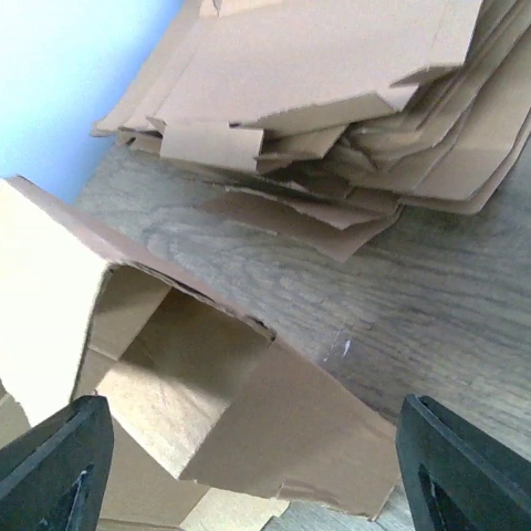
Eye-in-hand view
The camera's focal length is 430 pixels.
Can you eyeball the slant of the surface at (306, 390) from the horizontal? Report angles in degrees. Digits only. 87
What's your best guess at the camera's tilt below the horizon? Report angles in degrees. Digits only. 47
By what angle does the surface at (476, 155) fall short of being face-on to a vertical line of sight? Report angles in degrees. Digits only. 19
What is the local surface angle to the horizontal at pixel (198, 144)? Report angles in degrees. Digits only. 26
